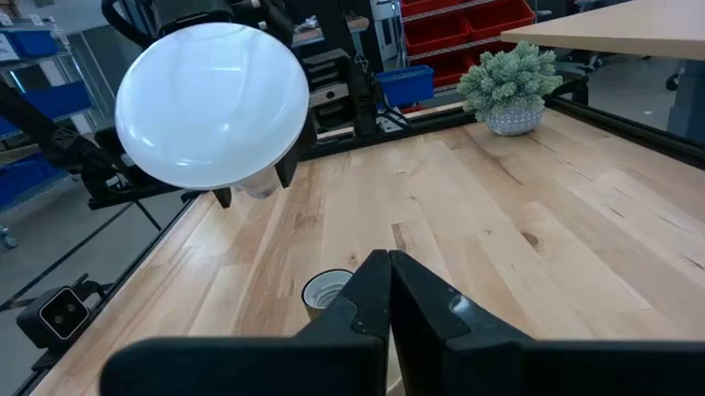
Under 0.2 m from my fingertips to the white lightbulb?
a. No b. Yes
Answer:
b
